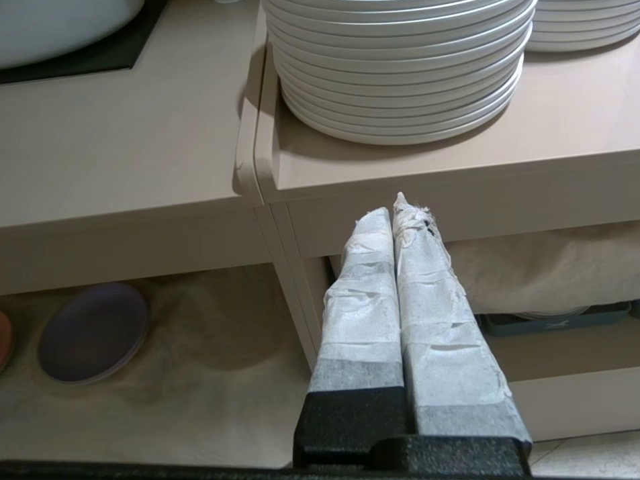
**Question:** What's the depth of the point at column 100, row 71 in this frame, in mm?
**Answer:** 551

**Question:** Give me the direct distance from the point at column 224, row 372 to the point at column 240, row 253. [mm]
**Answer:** 359

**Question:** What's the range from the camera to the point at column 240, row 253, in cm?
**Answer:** 42.3

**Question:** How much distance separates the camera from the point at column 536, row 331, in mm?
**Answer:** 743

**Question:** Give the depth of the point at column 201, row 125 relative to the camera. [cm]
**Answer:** 43.3

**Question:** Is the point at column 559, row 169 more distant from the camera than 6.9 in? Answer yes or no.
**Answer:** Yes.

